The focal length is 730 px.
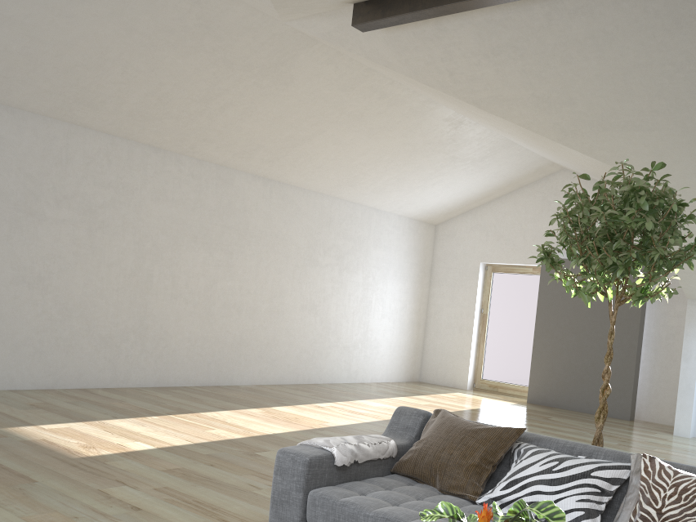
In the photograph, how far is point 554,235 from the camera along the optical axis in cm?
372

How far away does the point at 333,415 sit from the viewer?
773cm

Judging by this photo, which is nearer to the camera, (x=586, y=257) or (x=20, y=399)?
(x=586, y=257)

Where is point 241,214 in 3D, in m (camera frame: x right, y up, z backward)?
(-1.37, 0.59, -9.53)

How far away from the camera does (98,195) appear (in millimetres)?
8070

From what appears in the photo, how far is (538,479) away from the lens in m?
2.83

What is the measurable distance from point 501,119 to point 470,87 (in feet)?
1.91

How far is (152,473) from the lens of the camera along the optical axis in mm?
4594

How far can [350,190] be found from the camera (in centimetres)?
1070

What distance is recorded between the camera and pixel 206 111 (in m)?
8.03

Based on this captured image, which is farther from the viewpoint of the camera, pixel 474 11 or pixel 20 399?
pixel 20 399

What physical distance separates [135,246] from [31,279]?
4.00ft

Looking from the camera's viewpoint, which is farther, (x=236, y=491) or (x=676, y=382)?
(x=676, y=382)

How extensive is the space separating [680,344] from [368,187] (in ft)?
16.2

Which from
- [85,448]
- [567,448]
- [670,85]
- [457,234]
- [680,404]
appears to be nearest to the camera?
[567,448]

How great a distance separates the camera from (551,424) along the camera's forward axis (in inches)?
341

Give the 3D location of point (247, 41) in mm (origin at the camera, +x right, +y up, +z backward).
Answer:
(-923, 2036, -6995)

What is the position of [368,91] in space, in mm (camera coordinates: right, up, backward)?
(228, 1869, -8169)

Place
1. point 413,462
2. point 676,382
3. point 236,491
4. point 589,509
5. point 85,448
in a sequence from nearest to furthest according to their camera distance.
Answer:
point 589,509
point 413,462
point 236,491
point 85,448
point 676,382

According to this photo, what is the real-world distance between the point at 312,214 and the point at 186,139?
2483 mm

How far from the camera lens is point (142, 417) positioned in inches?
257

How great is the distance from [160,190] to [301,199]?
2257mm

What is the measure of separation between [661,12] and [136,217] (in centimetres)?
579
